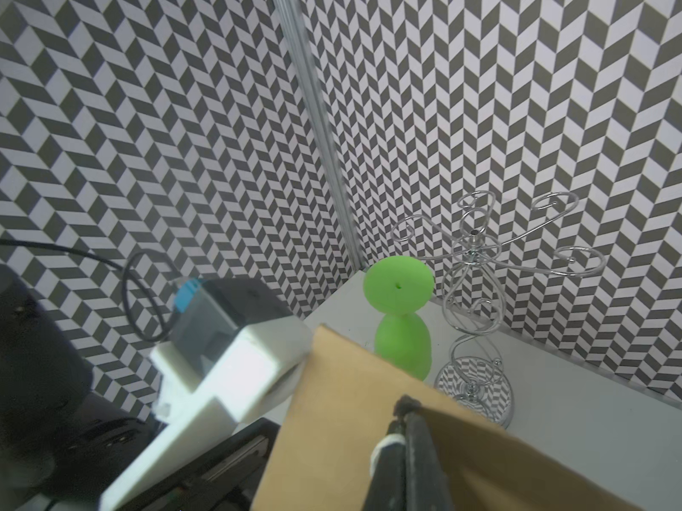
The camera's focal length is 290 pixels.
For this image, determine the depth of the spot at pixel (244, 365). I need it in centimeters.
10.3 cm
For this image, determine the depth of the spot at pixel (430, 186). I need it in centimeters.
55.4 cm
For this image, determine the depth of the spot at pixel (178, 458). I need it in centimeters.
12.2 cm
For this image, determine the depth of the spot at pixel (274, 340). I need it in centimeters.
10.9 cm
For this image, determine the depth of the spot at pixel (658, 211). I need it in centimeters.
30.3 cm
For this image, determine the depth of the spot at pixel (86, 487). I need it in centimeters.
13.7 cm
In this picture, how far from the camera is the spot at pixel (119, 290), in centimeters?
53.8 cm
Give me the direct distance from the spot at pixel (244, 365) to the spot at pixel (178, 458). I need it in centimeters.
5.4 cm
